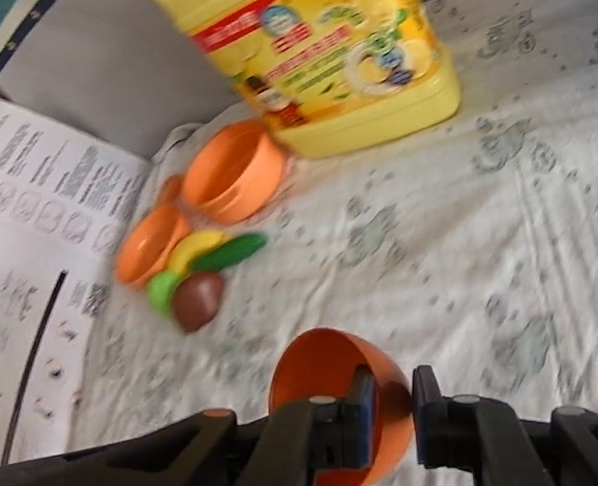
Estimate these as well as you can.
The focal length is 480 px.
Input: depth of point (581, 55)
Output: 273 millimeters
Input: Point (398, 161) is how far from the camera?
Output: 322 millimeters
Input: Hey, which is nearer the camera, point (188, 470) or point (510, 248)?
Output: Point (188, 470)
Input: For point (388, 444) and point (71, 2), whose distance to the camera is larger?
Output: Point (71, 2)
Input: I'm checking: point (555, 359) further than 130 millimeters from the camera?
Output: Yes
